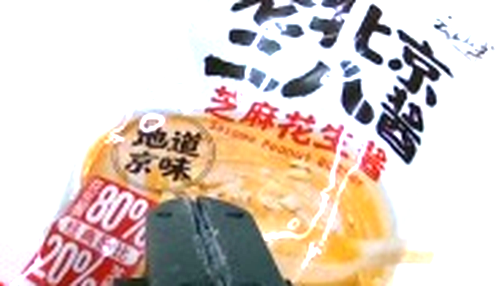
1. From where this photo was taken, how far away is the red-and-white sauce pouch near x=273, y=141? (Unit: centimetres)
14.3 centimetres
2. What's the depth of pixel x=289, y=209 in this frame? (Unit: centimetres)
13.5 centimetres
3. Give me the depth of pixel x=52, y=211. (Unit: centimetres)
13.7 centimetres
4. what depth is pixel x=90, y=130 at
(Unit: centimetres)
14.9 centimetres
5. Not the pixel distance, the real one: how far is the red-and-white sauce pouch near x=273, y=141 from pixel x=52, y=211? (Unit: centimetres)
5.6 centimetres
